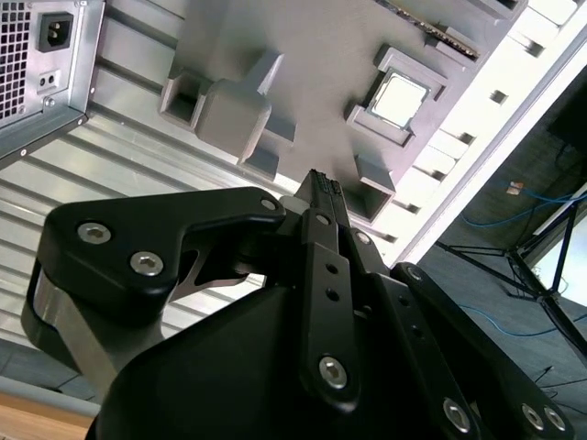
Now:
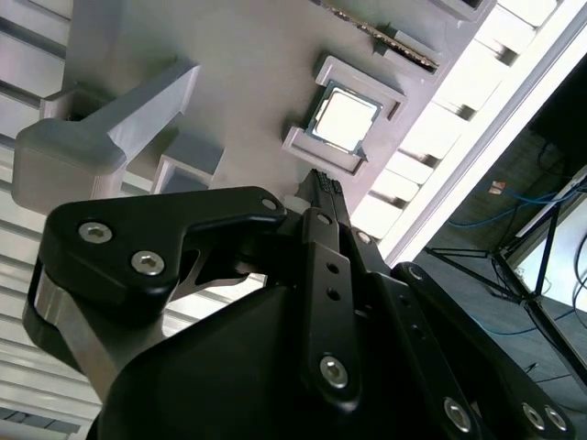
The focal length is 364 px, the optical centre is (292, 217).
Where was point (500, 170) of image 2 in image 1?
[517, 172]
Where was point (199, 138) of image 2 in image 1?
[276, 115]
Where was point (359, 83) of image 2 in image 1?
[412, 70]
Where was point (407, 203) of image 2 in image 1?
[444, 176]
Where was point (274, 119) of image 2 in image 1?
[340, 99]
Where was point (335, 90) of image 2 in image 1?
[393, 75]
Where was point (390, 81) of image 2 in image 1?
[438, 68]
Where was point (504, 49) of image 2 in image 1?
[532, 43]
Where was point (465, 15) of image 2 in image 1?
[503, 14]
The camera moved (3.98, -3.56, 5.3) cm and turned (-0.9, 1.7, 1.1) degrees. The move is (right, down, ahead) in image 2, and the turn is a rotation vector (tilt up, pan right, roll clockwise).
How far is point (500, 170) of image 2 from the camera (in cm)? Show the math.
Same point in image 1: (517, 172)
Lens distortion: small
Without the rotation = (517, 172) rotated by (0.9, -1.7, -1.1) degrees = (502, 163)
Parallax in y = 163 − 170 = -7 px, too small to triangulate
Depth ≈ 121.4 cm
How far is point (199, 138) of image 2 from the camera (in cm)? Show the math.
Same point in image 1: (276, 115)
Lens distortion: small
Without the rotation = (276, 115) rotated by (0.9, -1.7, -1.1) degrees = (263, 109)
Parallax in x = 263 − 199 = 64 px
Pixels from centre = 263 − 292 = -29 px
Depth = (focal length × move right − pixels from centre × move ahead) ÷ parallax = (364 × 3.98 − (-29) × 5.3) ÷ 64 = (1448.72 − (-153.7)) ÷ 64 = 1602.42 ÷ 64 = 25.0 cm
